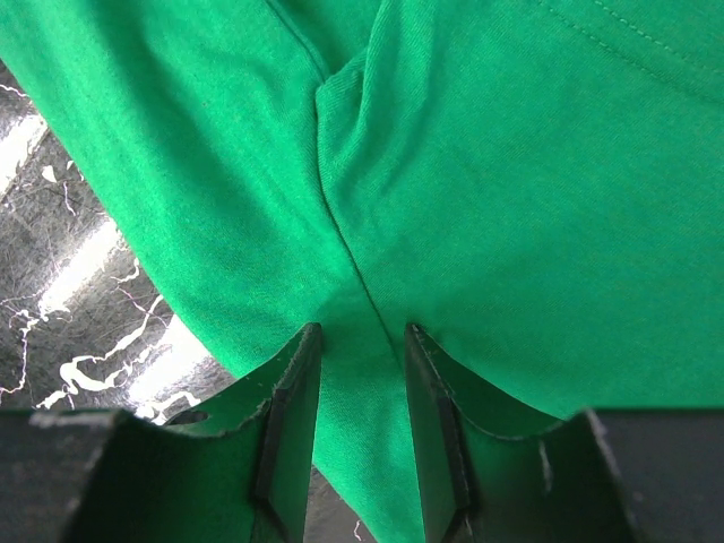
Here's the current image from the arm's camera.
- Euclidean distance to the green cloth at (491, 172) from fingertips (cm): 6.6
